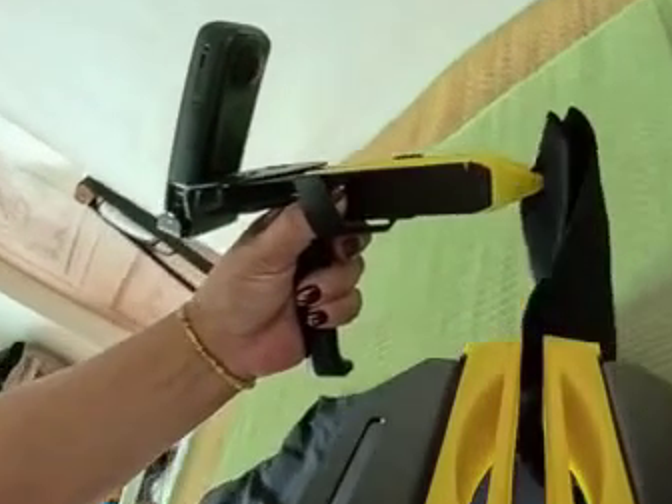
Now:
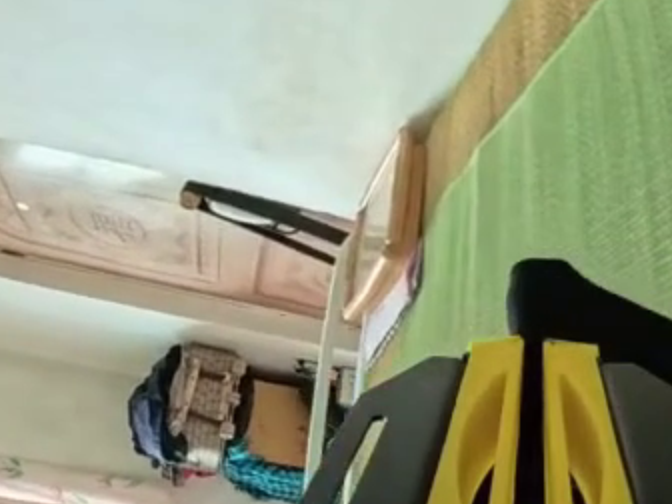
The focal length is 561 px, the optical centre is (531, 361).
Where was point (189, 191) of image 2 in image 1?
[85, 185]
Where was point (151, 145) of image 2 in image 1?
[68, 129]
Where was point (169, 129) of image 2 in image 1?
[92, 119]
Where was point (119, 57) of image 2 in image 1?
[75, 37]
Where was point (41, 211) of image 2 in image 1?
out of view
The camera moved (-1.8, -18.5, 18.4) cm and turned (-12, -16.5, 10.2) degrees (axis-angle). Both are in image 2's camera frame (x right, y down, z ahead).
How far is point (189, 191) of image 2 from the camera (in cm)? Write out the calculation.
Same point in image 1: (85, 185)
Lens distortion: too large to triangulate
Depth ≈ 213.3 cm
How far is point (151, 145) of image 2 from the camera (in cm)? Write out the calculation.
Same point in image 1: (68, 129)
Lens distortion: too large to triangulate
Depth ≈ 184.9 cm
